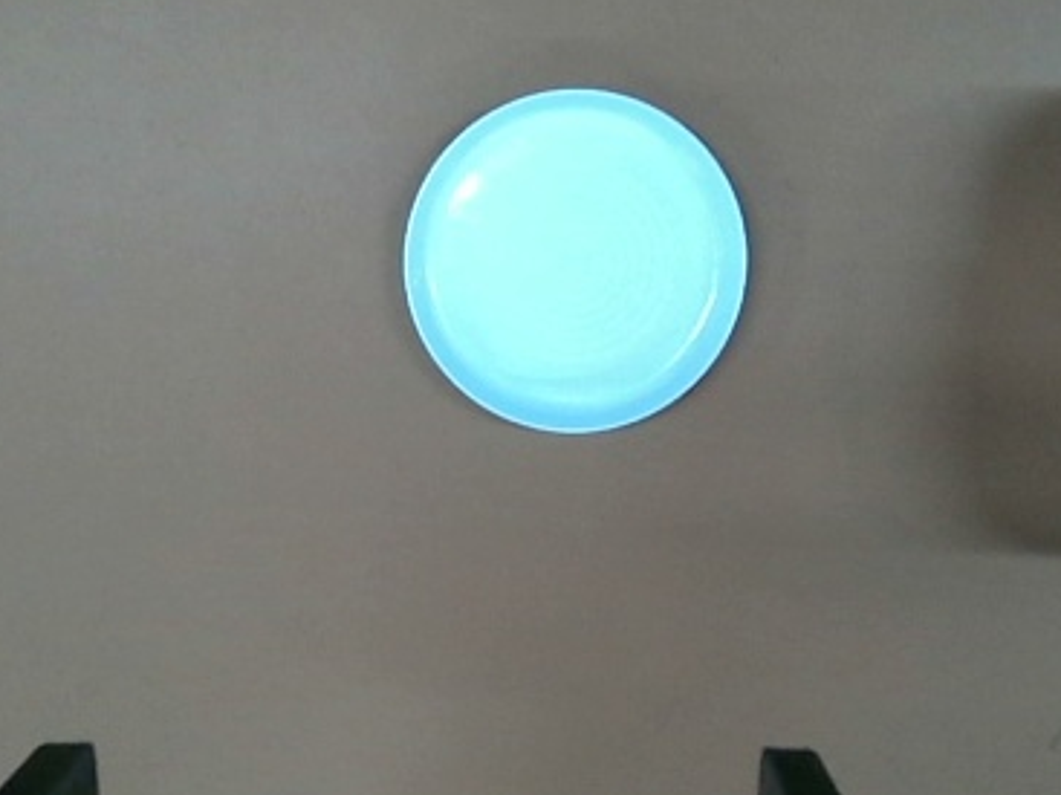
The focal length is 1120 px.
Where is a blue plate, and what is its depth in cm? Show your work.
Pixel: (576, 238)
Opposite edges: (576, 91), (576, 432)
Size in the image = 432 - 91 = 341 px
True size ≈ 18.5 cm
Depth = focal length * true size / size in the image = 1120 * 18.5 / 341 = 60.8 cm
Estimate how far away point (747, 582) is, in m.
0.647
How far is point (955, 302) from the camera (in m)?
0.619
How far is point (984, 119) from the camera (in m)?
0.605
